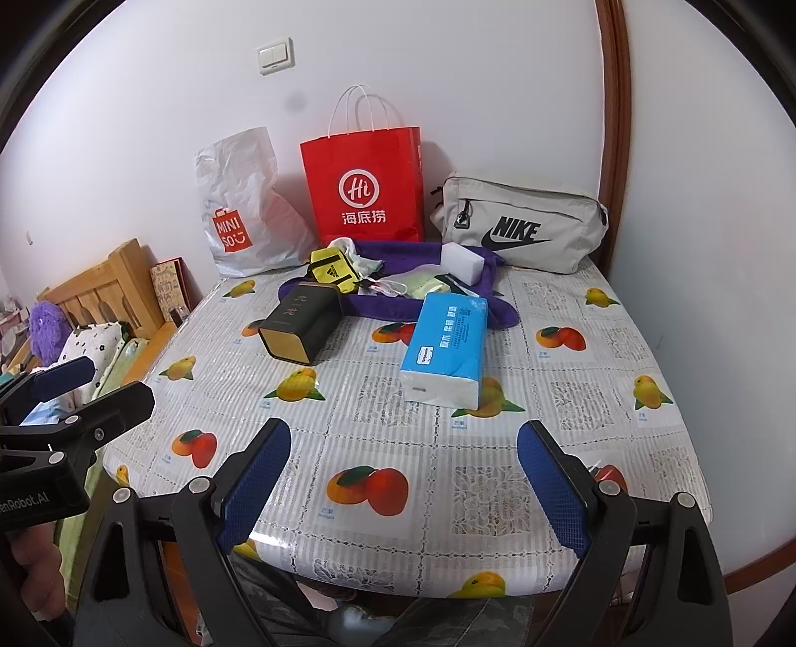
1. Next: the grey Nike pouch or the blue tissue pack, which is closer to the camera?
the blue tissue pack
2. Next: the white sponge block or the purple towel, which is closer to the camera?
the white sponge block
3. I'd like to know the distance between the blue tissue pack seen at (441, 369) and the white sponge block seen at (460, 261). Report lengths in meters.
0.265 meters
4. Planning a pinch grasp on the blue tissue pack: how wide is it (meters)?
0.085 meters
